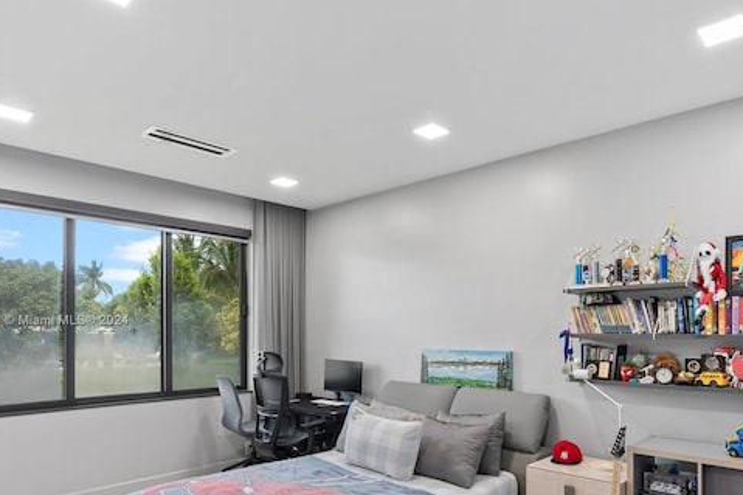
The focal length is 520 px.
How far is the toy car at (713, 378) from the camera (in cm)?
284.7
